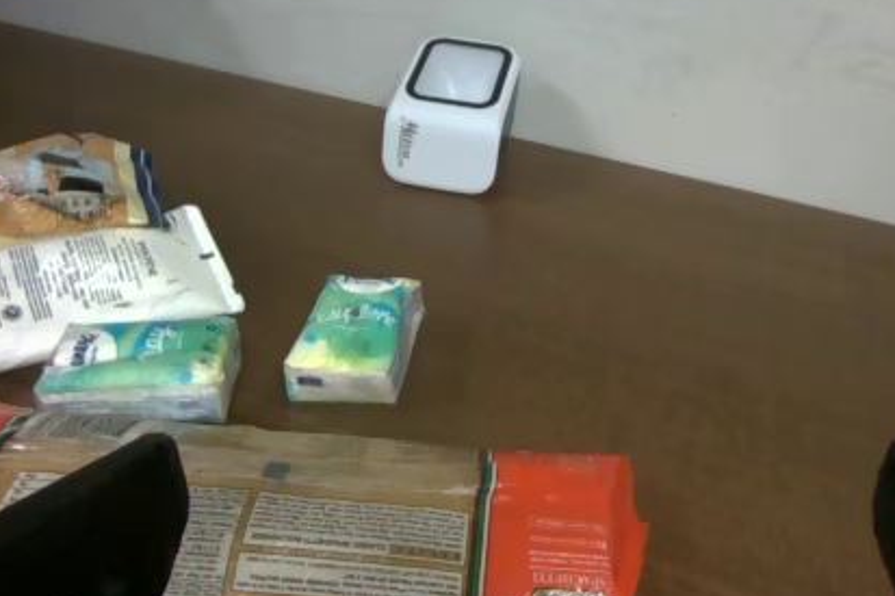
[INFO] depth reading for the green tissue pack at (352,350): 33.3 centimetres.
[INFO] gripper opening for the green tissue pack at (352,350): 5.5 centimetres.
